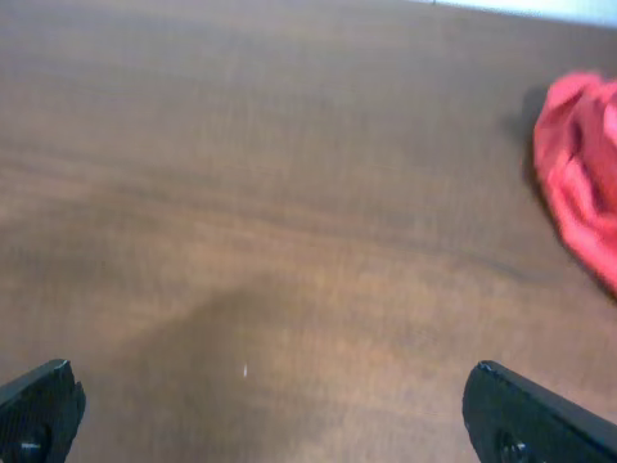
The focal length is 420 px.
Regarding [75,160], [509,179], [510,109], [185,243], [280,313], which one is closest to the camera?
[280,313]

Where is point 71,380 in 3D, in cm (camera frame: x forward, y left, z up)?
(8.9, 5.4, -3.4)

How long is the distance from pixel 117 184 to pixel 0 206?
2.91 inches

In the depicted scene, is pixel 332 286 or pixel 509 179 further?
pixel 509 179

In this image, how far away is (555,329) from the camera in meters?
0.252

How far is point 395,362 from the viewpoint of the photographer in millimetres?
225

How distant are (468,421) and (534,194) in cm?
27.0

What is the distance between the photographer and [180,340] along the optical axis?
21.5 centimetres

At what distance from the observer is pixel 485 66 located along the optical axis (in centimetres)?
44.3

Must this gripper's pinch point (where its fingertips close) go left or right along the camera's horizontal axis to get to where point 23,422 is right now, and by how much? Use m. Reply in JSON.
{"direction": "left", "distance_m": 0.043}

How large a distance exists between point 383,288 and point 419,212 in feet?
0.236

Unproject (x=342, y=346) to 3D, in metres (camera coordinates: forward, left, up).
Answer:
(0.226, -0.018, -0.062)

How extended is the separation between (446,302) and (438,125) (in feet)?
0.581

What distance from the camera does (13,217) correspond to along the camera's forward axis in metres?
0.248

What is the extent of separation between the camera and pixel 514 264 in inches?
10.97

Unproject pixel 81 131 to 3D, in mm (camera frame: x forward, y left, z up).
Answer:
(307, 176, 77)

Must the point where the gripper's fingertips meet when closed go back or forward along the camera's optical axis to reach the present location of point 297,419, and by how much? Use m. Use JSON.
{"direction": "forward", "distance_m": 0.105}

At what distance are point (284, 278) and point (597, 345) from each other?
180 millimetres

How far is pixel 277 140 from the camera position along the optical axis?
1.073ft

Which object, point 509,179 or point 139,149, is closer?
point 139,149

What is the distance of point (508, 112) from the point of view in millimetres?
393

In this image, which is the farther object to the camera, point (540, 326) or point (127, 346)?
point (540, 326)

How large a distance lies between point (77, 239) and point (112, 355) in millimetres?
82

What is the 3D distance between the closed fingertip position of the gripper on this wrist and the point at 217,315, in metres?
0.139

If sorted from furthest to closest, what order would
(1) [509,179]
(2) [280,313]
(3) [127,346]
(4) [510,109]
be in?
(4) [510,109]
(1) [509,179]
(2) [280,313]
(3) [127,346]

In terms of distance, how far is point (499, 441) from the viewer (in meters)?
0.086

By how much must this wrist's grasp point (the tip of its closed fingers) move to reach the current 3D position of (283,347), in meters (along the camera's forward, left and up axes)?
(0.126, 0.005, -0.027)
